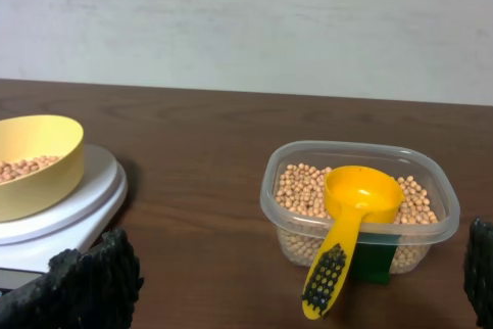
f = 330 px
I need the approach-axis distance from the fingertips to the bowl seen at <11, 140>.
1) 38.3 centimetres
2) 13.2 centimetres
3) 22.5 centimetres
3)
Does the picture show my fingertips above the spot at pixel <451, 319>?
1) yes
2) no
1)
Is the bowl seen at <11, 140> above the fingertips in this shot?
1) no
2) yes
2)
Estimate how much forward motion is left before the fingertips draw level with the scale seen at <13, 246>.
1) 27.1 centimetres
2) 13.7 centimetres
2)
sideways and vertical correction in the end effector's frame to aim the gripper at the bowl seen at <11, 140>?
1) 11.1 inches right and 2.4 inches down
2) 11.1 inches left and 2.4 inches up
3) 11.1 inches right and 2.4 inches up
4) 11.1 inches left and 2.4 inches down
4)
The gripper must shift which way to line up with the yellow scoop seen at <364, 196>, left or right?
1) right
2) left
1)
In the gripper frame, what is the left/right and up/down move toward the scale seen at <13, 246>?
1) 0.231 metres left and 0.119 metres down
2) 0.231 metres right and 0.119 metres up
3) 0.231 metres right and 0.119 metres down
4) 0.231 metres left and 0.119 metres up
1)
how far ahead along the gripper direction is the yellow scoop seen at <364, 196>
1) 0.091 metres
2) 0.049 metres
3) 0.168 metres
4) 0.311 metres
3)
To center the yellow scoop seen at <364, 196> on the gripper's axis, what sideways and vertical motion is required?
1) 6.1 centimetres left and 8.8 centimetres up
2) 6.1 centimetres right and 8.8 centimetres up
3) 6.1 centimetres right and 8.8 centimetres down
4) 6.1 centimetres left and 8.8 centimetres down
3)
